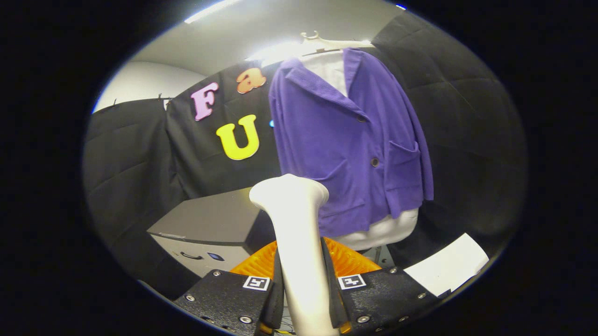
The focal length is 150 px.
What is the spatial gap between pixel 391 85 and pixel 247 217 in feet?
1.76

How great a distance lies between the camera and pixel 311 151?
0.39 meters

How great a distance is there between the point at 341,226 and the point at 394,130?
347 millimetres

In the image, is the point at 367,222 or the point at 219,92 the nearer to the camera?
the point at 367,222

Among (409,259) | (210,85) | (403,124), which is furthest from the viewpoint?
(210,85)

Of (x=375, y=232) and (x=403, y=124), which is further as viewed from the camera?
(x=375, y=232)

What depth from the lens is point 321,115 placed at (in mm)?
359

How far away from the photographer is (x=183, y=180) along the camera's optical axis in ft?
2.99

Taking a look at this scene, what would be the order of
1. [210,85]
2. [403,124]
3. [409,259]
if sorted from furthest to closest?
[210,85], [409,259], [403,124]

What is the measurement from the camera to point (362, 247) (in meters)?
0.48

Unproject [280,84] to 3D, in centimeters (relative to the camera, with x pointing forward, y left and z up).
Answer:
(35.1, 6.3, 28.5)

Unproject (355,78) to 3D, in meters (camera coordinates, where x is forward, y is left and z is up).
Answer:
(0.309, -0.135, 0.287)

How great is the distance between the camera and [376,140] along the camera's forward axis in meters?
0.35

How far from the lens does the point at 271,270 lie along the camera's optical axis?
0.08 metres

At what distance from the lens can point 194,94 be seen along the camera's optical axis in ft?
2.66

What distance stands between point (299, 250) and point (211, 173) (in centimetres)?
108.8

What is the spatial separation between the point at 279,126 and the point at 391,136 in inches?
12.02

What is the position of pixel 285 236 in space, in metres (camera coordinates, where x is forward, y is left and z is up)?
(0.118, 0.015, -0.059)

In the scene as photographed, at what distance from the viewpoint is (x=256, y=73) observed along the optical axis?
2.767 ft

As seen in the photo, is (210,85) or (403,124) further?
(210,85)

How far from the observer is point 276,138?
16.82 inches

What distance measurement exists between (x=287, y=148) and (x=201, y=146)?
0.88 metres

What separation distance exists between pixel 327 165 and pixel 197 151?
1.00 m
